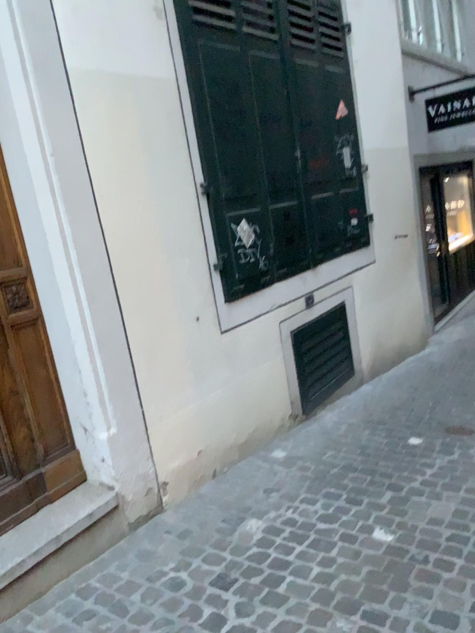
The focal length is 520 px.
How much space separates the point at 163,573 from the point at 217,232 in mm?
1779

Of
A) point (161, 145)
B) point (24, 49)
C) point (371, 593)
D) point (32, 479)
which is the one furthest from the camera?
point (161, 145)

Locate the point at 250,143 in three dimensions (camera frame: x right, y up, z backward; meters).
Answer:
(0.08, 1.04, -3.28)

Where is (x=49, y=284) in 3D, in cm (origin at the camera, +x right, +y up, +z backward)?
(-84, 11, -234)

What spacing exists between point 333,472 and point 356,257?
214cm

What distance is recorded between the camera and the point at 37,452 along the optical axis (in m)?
2.35

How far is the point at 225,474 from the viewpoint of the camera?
119 inches

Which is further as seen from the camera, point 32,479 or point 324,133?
point 324,133

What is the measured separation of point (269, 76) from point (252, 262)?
4.13 feet

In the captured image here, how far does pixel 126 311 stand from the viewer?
2.48 meters

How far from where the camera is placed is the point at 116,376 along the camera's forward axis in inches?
96.3

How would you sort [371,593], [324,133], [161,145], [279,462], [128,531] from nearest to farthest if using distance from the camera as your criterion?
[371,593] < [128,531] < [161,145] < [279,462] < [324,133]

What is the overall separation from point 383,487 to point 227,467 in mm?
894

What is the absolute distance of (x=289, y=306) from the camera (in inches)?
144

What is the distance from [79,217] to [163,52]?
42.1 inches

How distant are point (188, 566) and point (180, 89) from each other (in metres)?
2.34

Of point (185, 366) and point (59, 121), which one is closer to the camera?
point (59, 121)

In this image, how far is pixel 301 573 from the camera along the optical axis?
2.06 m

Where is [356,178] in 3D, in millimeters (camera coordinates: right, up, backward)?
(1048, 1150, -4574)

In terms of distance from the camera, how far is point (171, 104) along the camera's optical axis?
9.02 ft

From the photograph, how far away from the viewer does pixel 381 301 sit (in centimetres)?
491

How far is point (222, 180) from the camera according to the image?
3.07m

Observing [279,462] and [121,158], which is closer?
[121,158]
